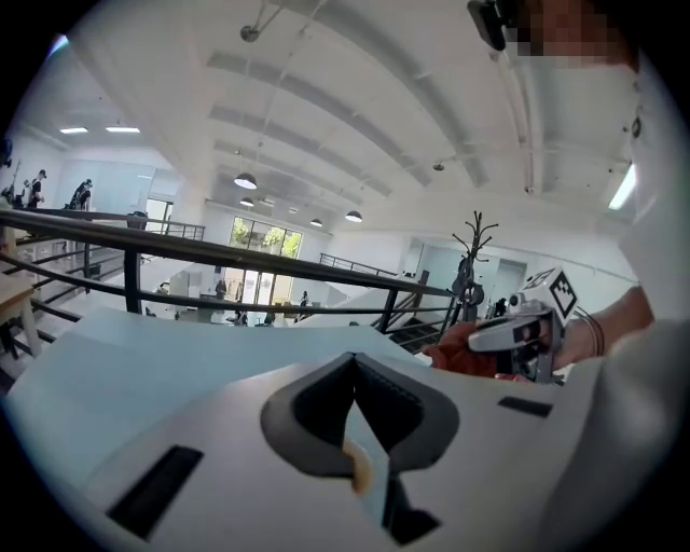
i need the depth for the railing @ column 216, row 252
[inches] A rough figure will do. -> around 20 inches
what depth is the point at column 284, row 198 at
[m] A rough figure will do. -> around 6.31 meters
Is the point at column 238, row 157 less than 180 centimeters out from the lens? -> no
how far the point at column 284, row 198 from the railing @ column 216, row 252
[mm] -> around 7006 millimeters
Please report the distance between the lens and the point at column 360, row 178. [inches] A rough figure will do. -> around 184 inches
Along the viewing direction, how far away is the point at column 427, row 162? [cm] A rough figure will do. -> around 328 centimeters
